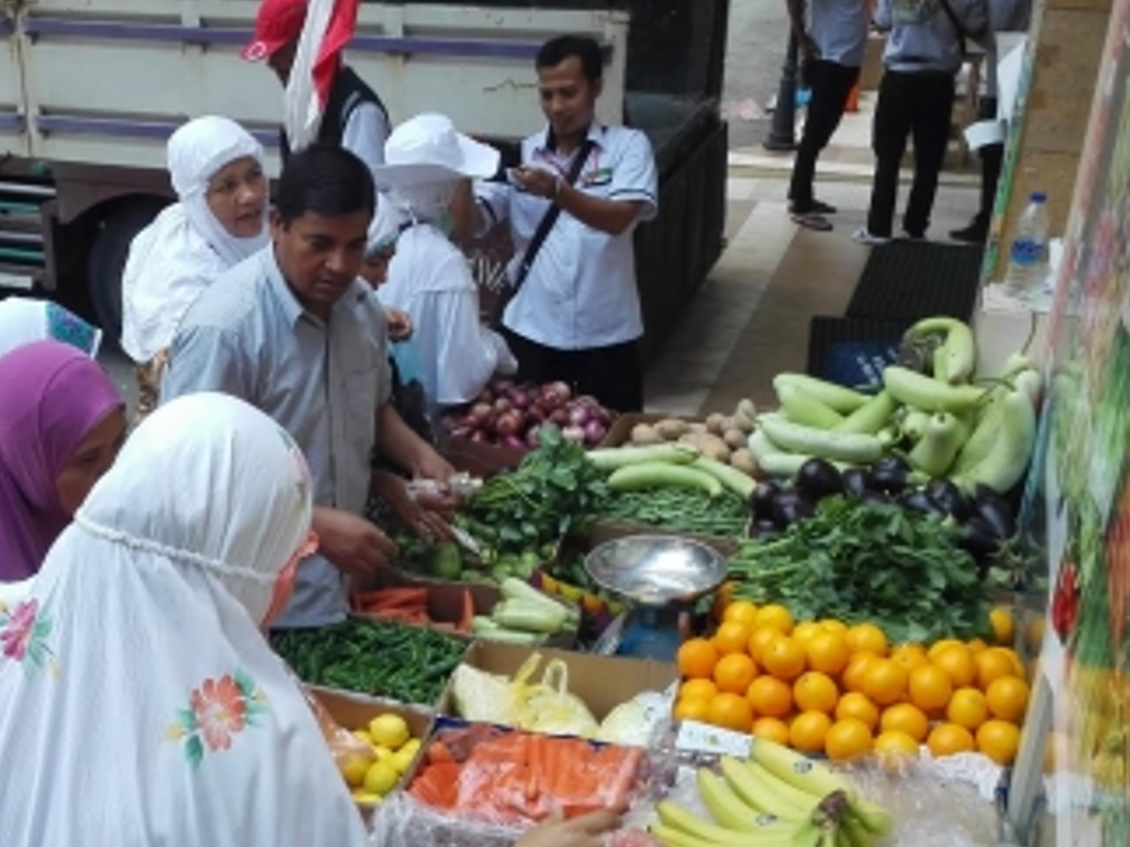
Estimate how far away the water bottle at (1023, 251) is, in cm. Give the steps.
Edges: (1042, 191), (1017, 298)
Real size ≈ 39.2 cm
Apparent size = √((1042 − 1017)² + (298 − 191)²) = 110 px
Focal length ≈ 1430 px
Distance = focal length × real size ÷ apparent size = 1430 × 39.2 ÷ 110 = 509.6 cm
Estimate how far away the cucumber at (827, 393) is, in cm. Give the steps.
Edges: (773, 378), (863, 405)
Real size ≈ 32.3 cm
Apparent size = √((863 − 773)² + (405 − 378)²) = 94 px
Distance = focal length × real size ÷ apparent size = 1430 × 32.3 ÷ 94 = 491.4 cm
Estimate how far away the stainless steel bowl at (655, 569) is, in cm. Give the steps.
Edges: (584, 568), (726, 568)
Real size ≈ 39.1 cm
Apparent size = 726 − 584 = 142 px
Distance = focal length × real size ÷ apparent size = 1430 × 39.1 ÷ 142 = 393.8 cm
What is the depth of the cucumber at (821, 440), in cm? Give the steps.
Edges: (757, 426), (882, 456)
Real size ≈ 41.0 cm
Apparent size = √((882 − 757)² + (456 − 426)²) = 129 px
Distance = focal length × real size ÷ apparent size = 1430 × 41.0 ÷ 129 = 454.5 cm
